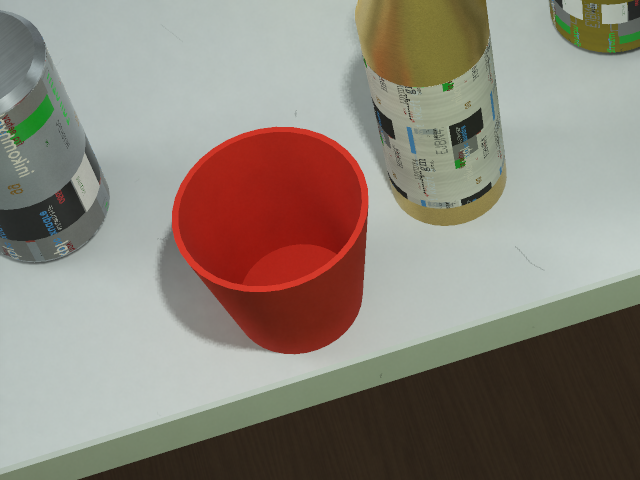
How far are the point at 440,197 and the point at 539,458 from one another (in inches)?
27.99

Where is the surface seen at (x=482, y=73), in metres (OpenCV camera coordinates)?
(0.072, -0.073, 0.778)

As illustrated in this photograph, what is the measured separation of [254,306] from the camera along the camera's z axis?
2.545ft

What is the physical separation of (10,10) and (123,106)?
0.103m

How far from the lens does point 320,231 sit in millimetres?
847

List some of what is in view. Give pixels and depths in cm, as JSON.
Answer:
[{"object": "cup", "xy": [278, 235], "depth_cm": 85.2}]

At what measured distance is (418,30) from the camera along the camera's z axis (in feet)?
2.439

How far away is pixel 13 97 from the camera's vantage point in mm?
784

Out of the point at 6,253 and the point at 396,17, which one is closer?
the point at 396,17

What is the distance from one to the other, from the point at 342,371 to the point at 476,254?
0.086 metres

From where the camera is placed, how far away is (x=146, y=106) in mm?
926

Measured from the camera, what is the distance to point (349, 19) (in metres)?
0.937

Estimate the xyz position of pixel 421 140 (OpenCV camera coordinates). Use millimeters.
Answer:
(46, -45, 799)

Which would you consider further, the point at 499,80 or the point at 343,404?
the point at 343,404

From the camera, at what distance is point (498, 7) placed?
0.926m

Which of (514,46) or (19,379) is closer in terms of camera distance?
(19,379)

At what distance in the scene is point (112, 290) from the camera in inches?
34.07

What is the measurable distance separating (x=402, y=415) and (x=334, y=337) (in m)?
0.732
